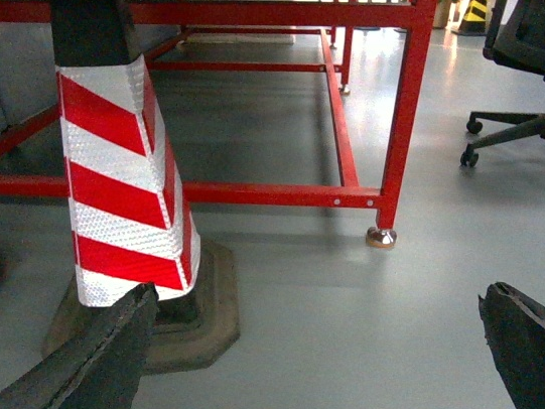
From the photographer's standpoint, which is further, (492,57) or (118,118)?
(492,57)

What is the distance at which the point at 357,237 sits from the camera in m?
1.106

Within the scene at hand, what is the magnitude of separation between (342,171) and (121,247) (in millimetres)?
649

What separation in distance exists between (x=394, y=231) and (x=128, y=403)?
1053 mm

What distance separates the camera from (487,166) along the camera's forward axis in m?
1.487

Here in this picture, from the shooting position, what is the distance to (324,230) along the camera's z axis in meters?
1.135

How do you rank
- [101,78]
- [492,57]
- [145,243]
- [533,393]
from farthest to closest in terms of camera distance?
[492,57] → [145,243] → [101,78] → [533,393]

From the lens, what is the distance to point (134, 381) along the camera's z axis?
3.58 inches

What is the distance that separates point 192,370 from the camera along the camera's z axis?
2.464 ft

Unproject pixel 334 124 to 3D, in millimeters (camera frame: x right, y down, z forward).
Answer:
(224, -291, 1465)

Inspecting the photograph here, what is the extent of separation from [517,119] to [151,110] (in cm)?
156.3

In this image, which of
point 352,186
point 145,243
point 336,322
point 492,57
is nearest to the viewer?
point 145,243

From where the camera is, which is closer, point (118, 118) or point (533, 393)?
point (533, 393)

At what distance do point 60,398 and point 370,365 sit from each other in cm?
77.9

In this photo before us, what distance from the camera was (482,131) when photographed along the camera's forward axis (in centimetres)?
178.5

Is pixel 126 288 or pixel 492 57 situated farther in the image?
pixel 492 57

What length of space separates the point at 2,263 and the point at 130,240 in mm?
495

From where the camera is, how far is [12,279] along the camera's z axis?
0.963 m

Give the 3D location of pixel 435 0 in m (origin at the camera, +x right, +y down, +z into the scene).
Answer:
(0.303, -0.380, 0.742)

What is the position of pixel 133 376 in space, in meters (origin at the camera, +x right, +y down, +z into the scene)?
(-0.031, 0.038, 0.089)

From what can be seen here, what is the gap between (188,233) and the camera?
81.8 centimetres

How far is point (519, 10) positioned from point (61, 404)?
159.9cm

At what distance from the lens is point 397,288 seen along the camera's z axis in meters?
0.935
